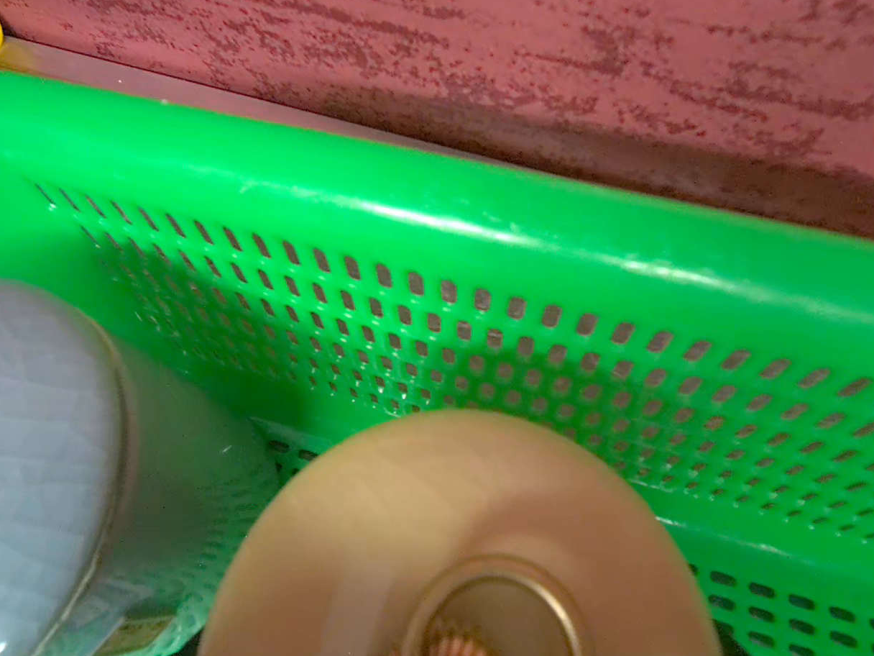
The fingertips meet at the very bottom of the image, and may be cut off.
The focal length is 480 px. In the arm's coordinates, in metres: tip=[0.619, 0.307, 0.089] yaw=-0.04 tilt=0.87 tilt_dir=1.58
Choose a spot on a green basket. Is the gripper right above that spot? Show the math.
Green basket: pixel (868, 416)
Going straight down, the gripper lands at: (452, 638)
Error right in the image ≈ 0.085 m
Error up in the image ≈ 0.038 m
Image right, in the arm's axes = (cos(yaw), sin(yaw)) = (cos(-0.04), sin(-0.04)) = (0.999, -0.040)
Image up, in the arm's axes = (-sin(yaw), cos(yaw)) = (0.040, 0.999)
Move = error right × image right + error up × image up = 0.085 × (0.999, -0.040) + 0.038 × (0.040, 0.999) = (0.086, 0.035) m
New position = tip + move = (0.619, 0.307) + (0.086, 0.035) = (0.705, 0.342) m
Distance to move = √(0.086² + 0.035²) = 0.093 m
Lined up (within 0.02 m)? 0.093 ≥ 0.02, so no
